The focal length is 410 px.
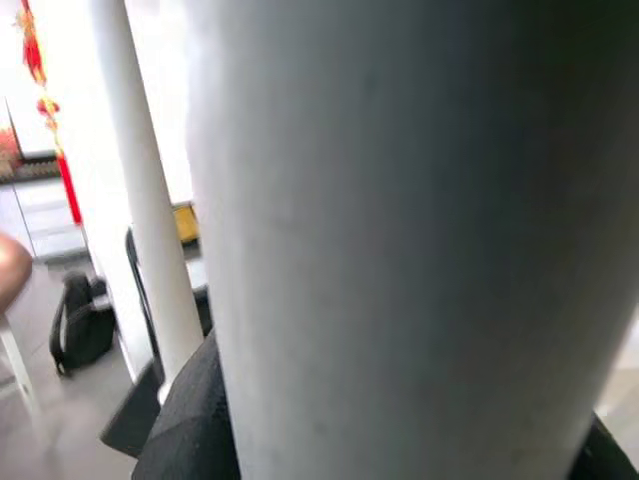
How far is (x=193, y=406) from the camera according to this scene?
0.065m

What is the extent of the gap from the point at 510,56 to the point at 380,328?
0.033 metres

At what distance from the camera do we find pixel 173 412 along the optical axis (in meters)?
0.064

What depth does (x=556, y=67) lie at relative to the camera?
0.133ft

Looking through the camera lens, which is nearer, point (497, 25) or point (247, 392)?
point (497, 25)

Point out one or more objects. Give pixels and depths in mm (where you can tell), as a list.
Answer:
- leg (399, 241): 46 mm
- dark bag (83, 324)

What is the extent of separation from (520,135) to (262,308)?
38 millimetres

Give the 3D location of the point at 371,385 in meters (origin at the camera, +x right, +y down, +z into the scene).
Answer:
(0.007, 0.020, 0.054)

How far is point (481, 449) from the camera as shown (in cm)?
5.8

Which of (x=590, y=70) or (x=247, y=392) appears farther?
(x=247, y=392)

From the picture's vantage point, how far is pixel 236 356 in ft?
0.207

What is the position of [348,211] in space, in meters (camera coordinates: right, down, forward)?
(0.003, -0.003, 0.047)

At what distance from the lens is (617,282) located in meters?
0.052

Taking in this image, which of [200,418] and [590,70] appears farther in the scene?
[200,418]

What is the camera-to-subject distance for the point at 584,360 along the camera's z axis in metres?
0.055

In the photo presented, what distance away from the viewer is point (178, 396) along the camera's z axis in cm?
6.7

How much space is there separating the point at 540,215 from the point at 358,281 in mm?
22
